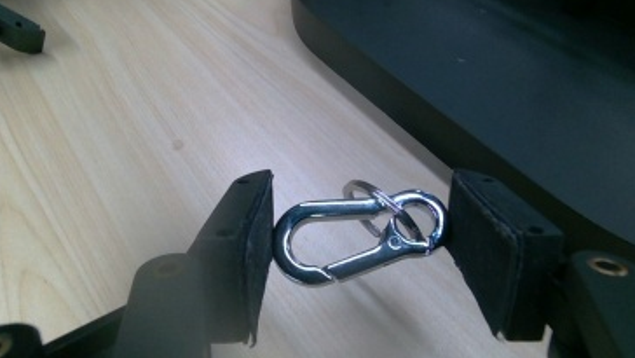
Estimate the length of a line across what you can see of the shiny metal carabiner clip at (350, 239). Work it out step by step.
Real size ≈ 4.2 cm
Opposite edges: (275, 248), (445, 229)
Size in pixels = √((445 − 275)² + (248 − 229)²) = 171 px
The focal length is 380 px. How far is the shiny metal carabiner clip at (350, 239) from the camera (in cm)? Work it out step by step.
Depth = focal length × real size ÷ size in pixels = 380 × 4.2 ÷ 171 = 9.3 cm
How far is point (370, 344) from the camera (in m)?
0.14
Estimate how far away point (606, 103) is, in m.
0.19
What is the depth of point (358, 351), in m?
0.14
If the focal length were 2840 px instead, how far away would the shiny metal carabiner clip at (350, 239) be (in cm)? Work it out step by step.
Depth = focal length × real size ÷ size in pixels = 2840 × 4.2 ÷ 171 = 69.8 cm
